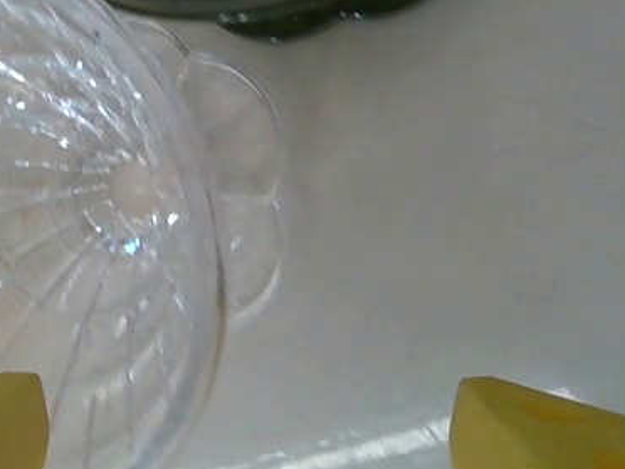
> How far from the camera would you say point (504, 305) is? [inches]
6.9
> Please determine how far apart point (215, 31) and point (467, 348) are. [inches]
4.2
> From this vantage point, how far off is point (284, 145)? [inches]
7.0
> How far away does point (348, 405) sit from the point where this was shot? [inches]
7.3
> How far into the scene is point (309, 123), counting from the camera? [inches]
6.9
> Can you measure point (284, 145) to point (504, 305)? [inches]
2.7
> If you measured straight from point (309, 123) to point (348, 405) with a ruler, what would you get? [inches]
3.0
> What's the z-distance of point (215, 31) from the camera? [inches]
6.9
